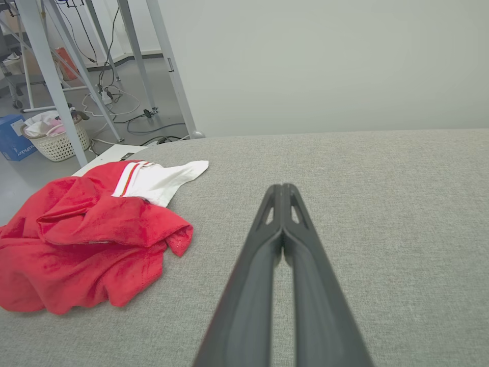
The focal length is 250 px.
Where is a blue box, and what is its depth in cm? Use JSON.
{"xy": [13, 143], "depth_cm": 118.6}
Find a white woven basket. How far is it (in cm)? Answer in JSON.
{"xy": [54, 146], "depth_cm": 111.6}
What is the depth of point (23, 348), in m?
0.207
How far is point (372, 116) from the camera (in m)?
0.640
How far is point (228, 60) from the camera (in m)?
0.603
